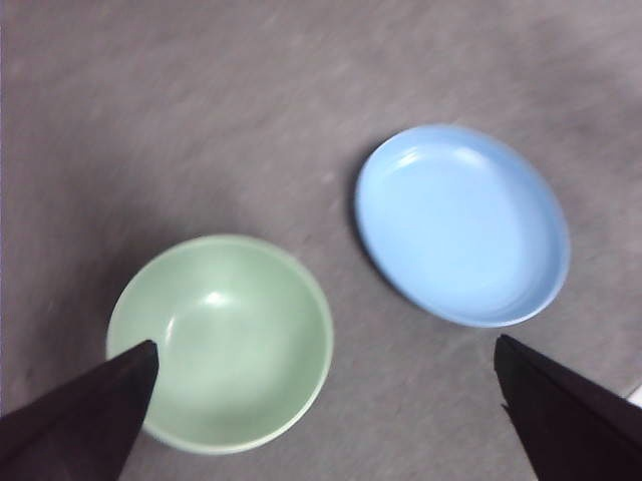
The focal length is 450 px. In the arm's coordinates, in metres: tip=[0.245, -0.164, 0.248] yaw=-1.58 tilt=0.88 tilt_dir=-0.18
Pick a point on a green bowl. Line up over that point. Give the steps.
Green bowl: pixel (235, 315)
Spot straight below the gripper: (271, 432)
Offset right in the image ≈ -0.030 m
Offset up in the image ≈ 0.088 m
Image right, in the arm's axes = (cos(yaw), sin(yaw)) = (cos(-1.58), sin(-1.58)) = (-0.009, -1.000)
Image up, in the arm's axes = (-sin(yaw), cos(yaw)) = (1.000, -0.009)
Move = offset right * image right + offset up * image up = -0.030 * (-0.009, -1.000) + 0.088 * (1.000, -0.009) = (0.088, 0.029) m
New position = tip + move = (0.245, -0.164) + (0.088, 0.029) = (0.333, -0.135) m
Distance to move = sqrt(0.088^2 + 0.029^2) = 0.093 m
Lined up already (within 0.02 m)? 0.093 >= 0.02, so no
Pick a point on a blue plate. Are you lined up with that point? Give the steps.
Blue plate: pixel (462, 224)
Spot straight below the gripper: (271, 432)
Offset right in the image ≈ 0.173 m
Offset up in the image ≈ 0.188 m
Image right, in the arm's axes = (cos(yaw), sin(yaw)) = (cos(-1.58), sin(-1.58)) = (-0.009, -1.000)
Image up, in the arm's axes = (-sin(yaw), cos(yaw)) = (1.000, -0.009)
Move = offset right * image right + offset up * image up = 0.173 * (-0.009, -1.000) + 0.188 * (1.000, -0.009) = (0.186, -0.175) m
New position = tip + move = (0.245, -0.164) + (0.186, -0.175) = (0.431, -0.339) m
Distance to move = sqrt(0.186^2 + (-0.175)^2) = 0.255 m
Lined up (within 0.02 m)? 0.255 >= 0.02, so no
